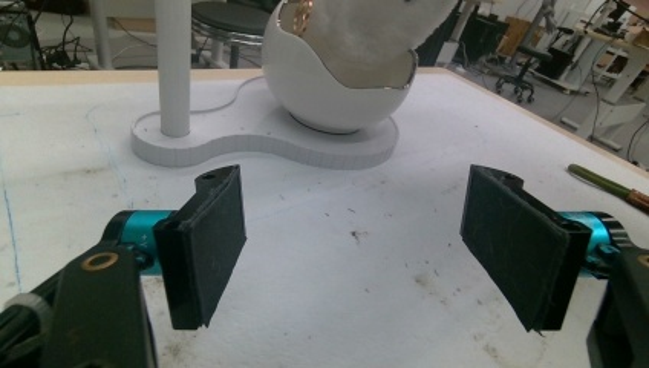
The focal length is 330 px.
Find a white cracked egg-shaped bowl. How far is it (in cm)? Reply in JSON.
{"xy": [339, 95], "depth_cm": 25.5}
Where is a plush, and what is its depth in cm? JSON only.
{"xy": [371, 29], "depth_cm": 24.2}
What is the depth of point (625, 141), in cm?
274.7
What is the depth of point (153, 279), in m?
0.166
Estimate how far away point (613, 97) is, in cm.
256.4
